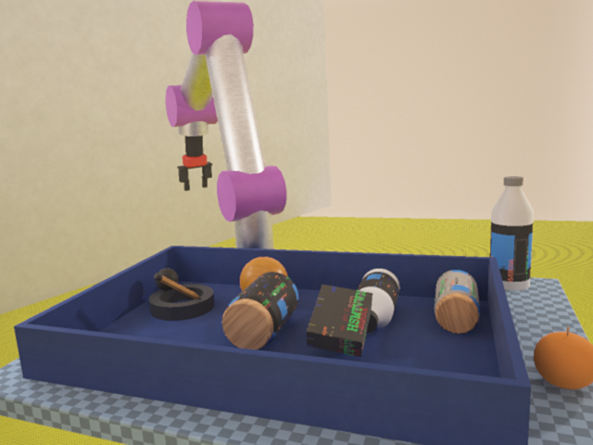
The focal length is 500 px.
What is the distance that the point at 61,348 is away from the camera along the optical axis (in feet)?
1.997

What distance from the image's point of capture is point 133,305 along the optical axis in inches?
33.85

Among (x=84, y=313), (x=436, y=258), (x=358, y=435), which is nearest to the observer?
(x=358, y=435)

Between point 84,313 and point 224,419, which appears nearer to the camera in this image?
point 224,419

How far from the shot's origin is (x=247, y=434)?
1.692 ft

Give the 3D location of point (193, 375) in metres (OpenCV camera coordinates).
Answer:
(-0.117, 0.174, 0.558)

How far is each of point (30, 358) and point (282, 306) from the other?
1.123 feet

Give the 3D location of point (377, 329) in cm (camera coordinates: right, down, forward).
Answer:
(11.9, 15.8, 74.4)

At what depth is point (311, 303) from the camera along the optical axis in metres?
0.853

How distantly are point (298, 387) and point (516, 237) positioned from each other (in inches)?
20.60

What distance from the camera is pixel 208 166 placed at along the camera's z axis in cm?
132.0

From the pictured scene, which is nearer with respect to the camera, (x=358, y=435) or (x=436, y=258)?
(x=358, y=435)

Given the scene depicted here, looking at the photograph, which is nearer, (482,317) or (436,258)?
(482,317)

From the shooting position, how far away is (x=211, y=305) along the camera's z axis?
84.3cm

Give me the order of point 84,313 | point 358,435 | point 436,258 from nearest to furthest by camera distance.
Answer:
point 358,435 < point 84,313 < point 436,258

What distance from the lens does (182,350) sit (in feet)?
1.818

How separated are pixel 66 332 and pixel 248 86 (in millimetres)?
611

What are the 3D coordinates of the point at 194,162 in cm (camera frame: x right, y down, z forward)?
(-26.7, -15.6, 127.8)

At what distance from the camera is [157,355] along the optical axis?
0.566 metres

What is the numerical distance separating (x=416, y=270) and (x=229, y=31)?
0.587 m

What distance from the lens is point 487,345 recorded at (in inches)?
26.93

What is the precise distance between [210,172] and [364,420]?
0.939m

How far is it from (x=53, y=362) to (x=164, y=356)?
17.1 centimetres
